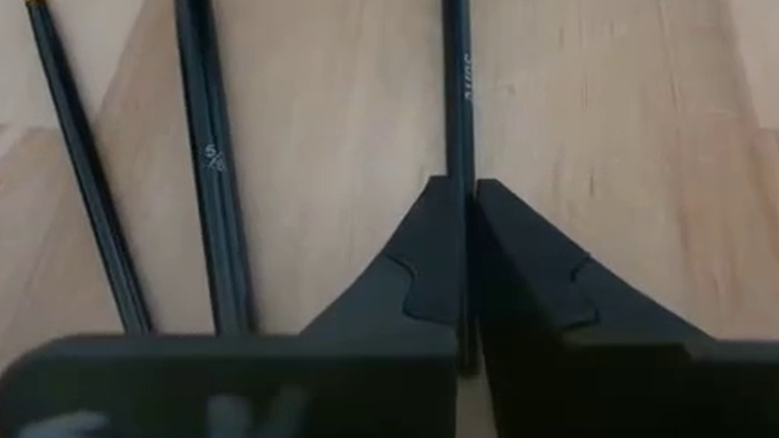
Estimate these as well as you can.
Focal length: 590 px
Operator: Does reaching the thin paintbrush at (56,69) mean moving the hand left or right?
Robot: I'm going with left.
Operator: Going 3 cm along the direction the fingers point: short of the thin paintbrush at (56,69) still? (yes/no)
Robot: No
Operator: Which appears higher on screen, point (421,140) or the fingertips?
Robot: Point (421,140) is higher in the 2D image.
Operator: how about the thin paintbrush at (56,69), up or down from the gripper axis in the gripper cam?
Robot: The gripper should go up.
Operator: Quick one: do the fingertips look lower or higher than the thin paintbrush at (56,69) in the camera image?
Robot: The fingertips are lower in the camera image.
